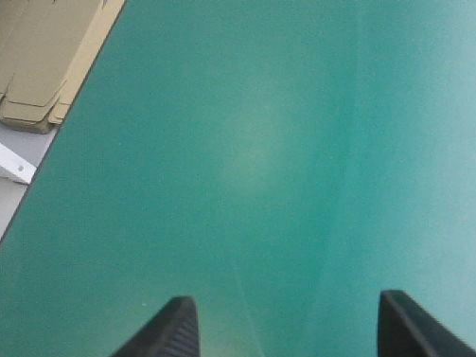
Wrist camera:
**How far past the fingertips, in the pointing direction, is the teal-green cover seen at column 381, row 142? Use mm. Reply in plain English.**
About 160 millimetres, forward only.

**The teal-green cover seen at column 381, row 142 is the target. How far do I shift sideways and vertically to align? Use mm. Reply in plain English.**
57 millimetres right and 10 millimetres up in the gripper frame.

